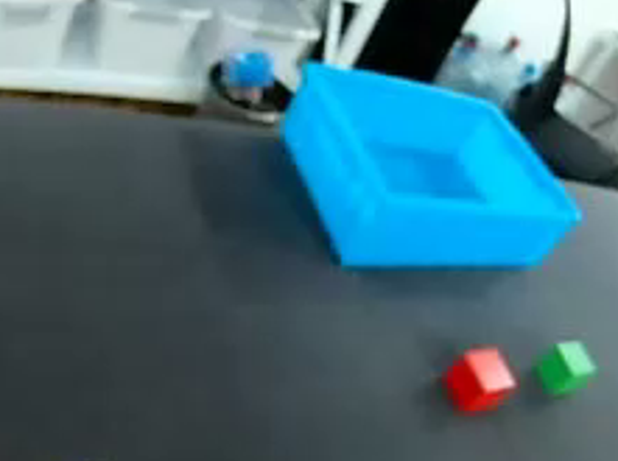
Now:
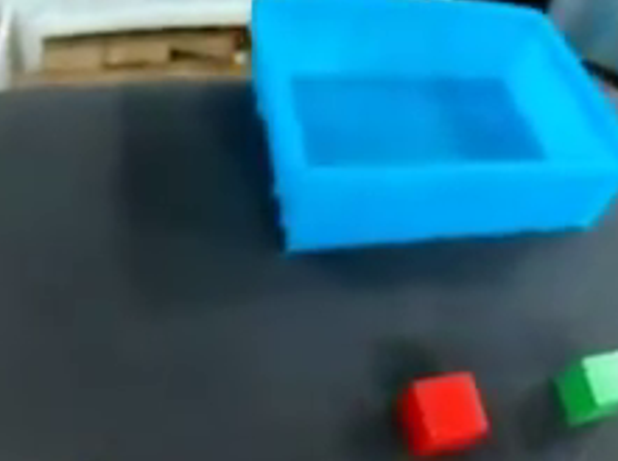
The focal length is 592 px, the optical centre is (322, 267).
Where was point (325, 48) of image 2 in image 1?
[341, 114]
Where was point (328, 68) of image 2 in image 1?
[338, 130]
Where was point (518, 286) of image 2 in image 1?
[496, 300]
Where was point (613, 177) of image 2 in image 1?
[557, 223]
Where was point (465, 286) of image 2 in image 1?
[463, 298]
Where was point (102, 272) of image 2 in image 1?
[200, 267]
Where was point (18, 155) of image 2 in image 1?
[95, 162]
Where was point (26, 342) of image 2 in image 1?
[146, 319]
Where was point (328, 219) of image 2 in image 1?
[381, 237]
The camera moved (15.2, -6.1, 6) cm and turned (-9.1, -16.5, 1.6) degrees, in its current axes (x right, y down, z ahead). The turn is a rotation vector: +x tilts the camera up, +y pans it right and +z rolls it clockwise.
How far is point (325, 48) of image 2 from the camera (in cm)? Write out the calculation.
In image 1: (341, 114)
Lens distortion: too large to triangulate
Depth by eye ≈ 40.2 cm
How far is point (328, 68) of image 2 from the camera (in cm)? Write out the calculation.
In image 1: (338, 130)
Lens distortion: too large to triangulate
Depth by eye ≈ 41.6 cm
